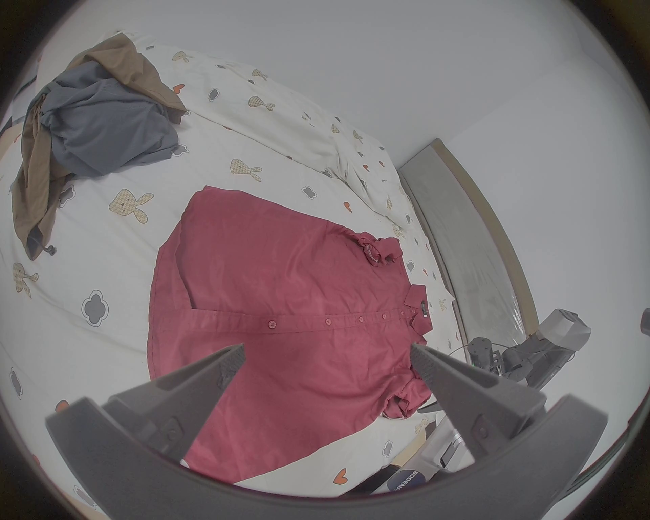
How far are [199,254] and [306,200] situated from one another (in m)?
0.30

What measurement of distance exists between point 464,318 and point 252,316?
3.352 feet

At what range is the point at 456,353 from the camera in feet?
2.09

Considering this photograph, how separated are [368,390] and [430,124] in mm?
1484

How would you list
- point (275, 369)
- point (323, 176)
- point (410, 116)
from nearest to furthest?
point (275, 369)
point (323, 176)
point (410, 116)

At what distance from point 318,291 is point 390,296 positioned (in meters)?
0.24

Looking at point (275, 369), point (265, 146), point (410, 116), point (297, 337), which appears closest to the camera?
point (275, 369)

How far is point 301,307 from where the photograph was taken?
0.29 m

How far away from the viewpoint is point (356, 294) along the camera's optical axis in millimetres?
400

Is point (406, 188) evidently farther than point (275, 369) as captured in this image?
Yes

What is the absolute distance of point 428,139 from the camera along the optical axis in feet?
3.34

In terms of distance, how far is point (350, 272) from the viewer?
1.389 feet

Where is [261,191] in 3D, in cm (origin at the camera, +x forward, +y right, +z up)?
(36.7, -14.3, 15.8)

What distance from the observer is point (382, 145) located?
3.434 ft

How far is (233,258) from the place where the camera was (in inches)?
10.21

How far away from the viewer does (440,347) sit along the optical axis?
567mm

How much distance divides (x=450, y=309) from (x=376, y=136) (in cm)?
112.3

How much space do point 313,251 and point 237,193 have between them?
19.5 cm

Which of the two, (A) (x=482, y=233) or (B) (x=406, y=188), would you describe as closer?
(A) (x=482, y=233)

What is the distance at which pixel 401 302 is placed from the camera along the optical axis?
0.50 meters

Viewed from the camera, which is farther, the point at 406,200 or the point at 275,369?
the point at 406,200

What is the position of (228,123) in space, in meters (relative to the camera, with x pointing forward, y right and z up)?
(0.385, -0.278, 0.397)

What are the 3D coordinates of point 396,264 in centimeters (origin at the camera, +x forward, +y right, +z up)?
(56.5, 23.9, -1.3)
